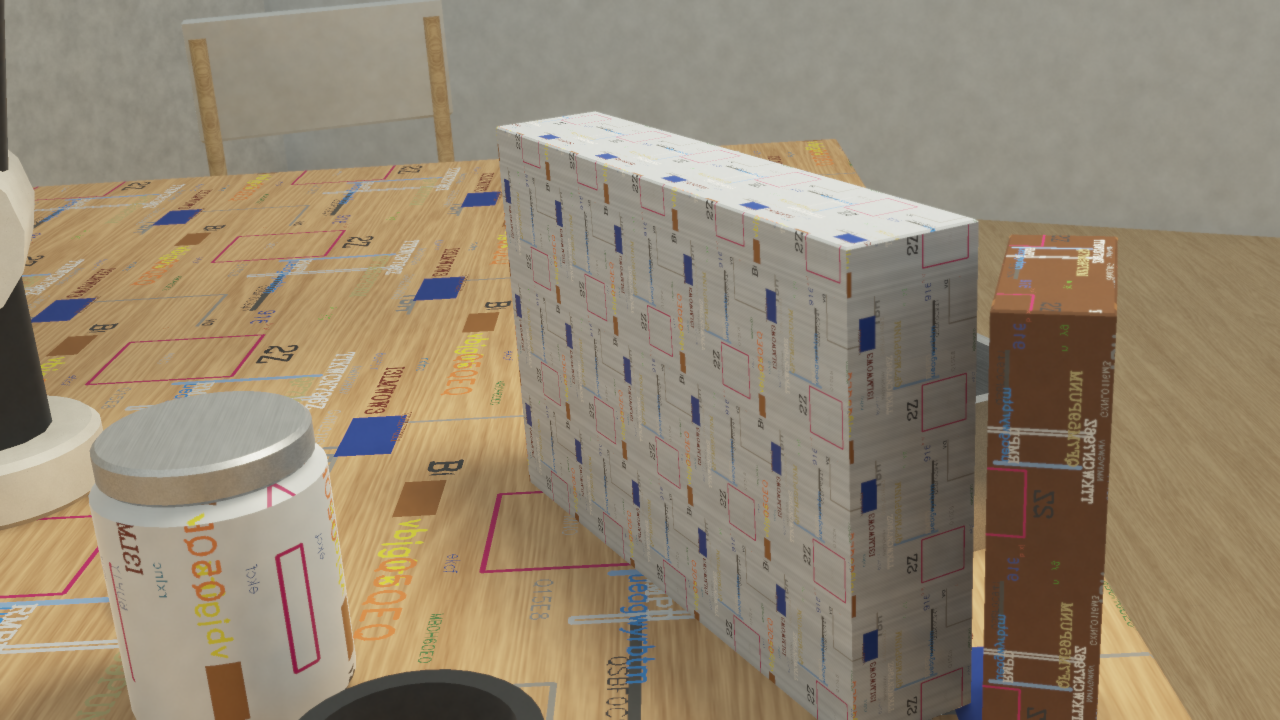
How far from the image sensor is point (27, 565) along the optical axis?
0.721 meters

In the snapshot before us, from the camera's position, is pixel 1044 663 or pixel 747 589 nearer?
pixel 1044 663

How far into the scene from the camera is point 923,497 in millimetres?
517

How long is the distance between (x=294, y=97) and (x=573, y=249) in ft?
6.190

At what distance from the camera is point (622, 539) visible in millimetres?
683

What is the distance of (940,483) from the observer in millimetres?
519

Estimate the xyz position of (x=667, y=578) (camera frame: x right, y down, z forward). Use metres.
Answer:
(0.012, 0.096, 0.648)

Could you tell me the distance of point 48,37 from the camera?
430.4 cm

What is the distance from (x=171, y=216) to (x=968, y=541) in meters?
1.077

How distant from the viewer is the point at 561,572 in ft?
2.231

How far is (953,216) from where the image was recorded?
500 millimetres

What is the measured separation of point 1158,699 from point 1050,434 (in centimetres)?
16.8

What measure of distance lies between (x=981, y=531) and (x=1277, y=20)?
3.425 m

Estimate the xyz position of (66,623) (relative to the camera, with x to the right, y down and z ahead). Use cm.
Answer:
(-25.9, 11.9, 66.3)

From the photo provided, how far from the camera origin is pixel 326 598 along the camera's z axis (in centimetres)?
56.8

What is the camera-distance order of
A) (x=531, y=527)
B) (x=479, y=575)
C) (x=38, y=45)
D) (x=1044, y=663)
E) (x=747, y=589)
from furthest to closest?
(x=38, y=45) → (x=531, y=527) → (x=479, y=575) → (x=747, y=589) → (x=1044, y=663)

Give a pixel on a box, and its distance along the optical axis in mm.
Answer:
(756, 400), 544 mm

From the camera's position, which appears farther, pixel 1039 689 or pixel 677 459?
pixel 677 459
